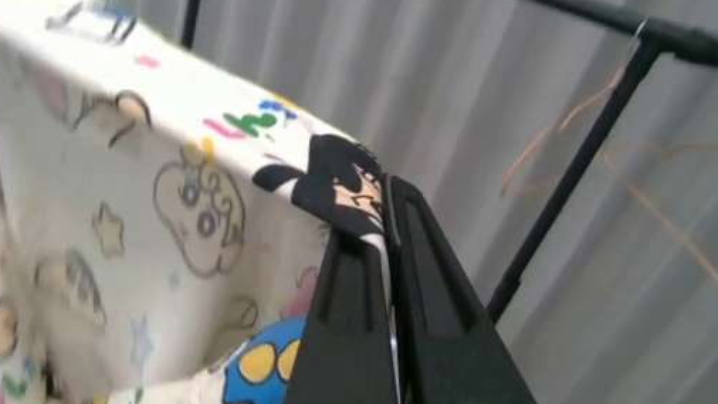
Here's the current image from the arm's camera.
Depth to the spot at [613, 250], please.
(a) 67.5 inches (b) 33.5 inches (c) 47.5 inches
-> c
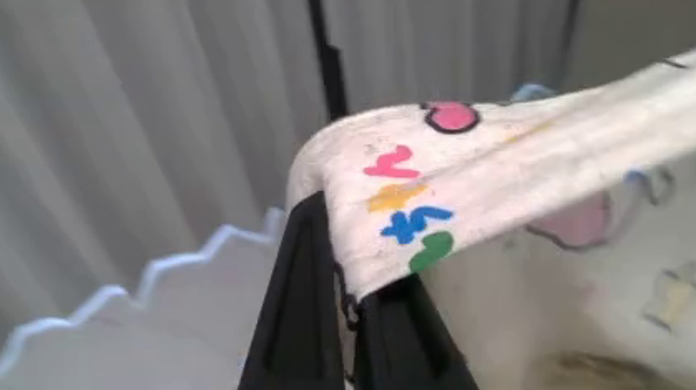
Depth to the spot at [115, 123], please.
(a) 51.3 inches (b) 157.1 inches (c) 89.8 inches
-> a
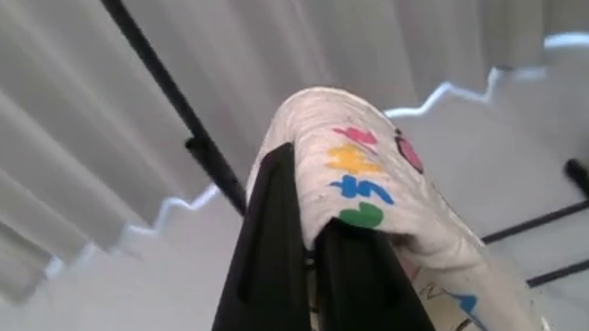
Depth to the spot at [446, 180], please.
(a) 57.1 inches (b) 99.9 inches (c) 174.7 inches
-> a
